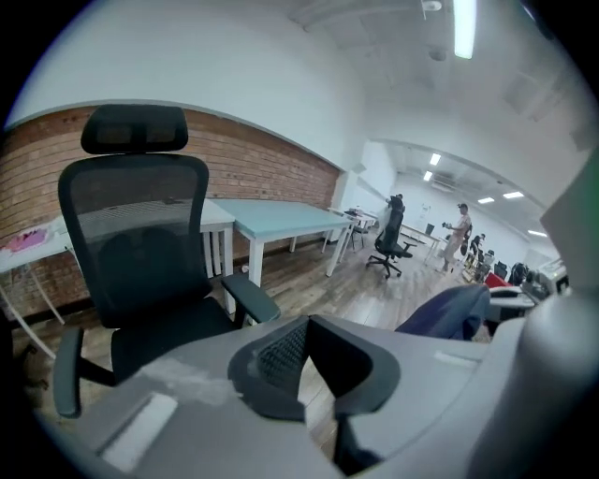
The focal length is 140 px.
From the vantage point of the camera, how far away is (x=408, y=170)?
4.364m

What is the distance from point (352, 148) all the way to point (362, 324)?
8.291 ft

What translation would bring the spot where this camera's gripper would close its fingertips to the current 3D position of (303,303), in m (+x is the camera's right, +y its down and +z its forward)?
(-0.016, 0.480, 1.153)

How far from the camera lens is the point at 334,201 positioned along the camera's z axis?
97.35 inches

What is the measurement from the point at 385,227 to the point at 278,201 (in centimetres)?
155.1

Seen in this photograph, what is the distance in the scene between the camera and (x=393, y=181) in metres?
4.922

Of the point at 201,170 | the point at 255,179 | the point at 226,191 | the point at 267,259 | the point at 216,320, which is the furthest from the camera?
the point at 267,259

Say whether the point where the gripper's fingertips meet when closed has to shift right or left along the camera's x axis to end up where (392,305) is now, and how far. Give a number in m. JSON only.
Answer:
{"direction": "right", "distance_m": 1.034}

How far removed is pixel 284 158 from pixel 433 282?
3.372 m

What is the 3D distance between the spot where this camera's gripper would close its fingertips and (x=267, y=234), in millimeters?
588

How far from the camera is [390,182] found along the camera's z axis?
469.8 centimetres

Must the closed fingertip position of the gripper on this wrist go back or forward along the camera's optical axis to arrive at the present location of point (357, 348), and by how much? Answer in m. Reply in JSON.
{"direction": "back", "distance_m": 0.048}

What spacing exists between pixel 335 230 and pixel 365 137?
176.0cm

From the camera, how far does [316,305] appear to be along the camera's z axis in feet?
4.195

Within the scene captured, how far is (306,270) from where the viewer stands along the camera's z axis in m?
1.762

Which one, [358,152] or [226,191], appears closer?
[226,191]

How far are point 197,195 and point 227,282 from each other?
1.048 feet

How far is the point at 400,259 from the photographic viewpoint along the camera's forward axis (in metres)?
2.907

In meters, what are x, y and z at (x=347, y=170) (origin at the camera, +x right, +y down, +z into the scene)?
(0.740, -1.304, 2.199)

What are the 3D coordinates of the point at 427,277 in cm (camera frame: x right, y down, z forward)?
(253.8, 64.0, 235.1)

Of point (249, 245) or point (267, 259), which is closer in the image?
point (249, 245)

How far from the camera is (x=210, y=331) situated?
401 millimetres

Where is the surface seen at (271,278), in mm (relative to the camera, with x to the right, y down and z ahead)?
(-353, 346, 1486)

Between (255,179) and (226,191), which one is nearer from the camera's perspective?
(226,191)

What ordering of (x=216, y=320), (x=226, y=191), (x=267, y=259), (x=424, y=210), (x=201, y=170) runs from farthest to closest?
(x=424, y=210)
(x=267, y=259)
(x=226, y=191)
(x=216, y=320)
(x=201, y=170)

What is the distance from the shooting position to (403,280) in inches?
81.11

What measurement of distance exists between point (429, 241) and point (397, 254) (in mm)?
3713
